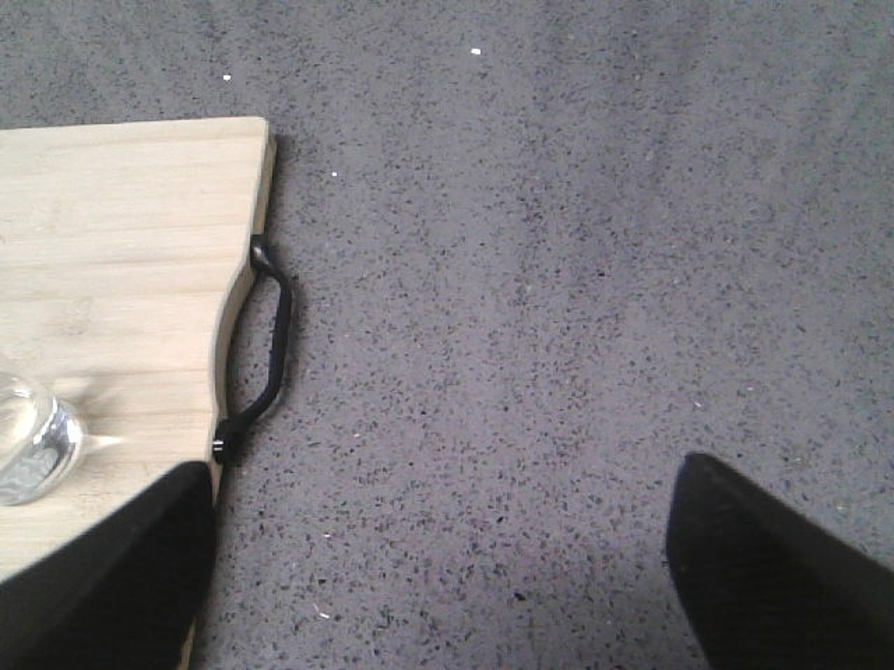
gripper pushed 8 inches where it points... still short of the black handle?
no
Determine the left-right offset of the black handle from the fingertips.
left by 3.4 inches
